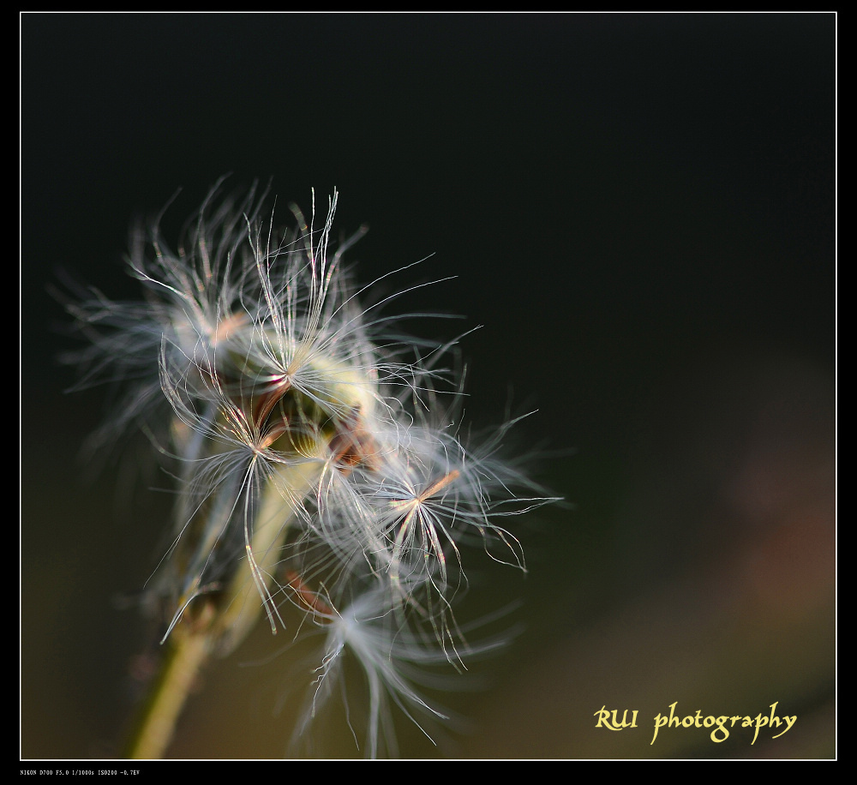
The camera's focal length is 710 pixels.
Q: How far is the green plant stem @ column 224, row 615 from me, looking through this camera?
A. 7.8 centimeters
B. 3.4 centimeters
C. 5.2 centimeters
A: B
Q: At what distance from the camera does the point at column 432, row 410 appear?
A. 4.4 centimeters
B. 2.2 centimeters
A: A
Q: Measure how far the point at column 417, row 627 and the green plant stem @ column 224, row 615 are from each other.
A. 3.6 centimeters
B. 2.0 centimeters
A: B
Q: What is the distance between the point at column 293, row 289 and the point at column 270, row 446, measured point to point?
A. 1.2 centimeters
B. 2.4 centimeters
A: A
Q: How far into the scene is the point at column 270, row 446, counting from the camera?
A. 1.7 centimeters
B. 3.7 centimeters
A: B
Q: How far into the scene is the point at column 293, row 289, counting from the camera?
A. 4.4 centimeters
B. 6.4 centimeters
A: A
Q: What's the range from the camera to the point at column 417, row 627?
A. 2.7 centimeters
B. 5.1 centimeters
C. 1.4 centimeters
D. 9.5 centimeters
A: B
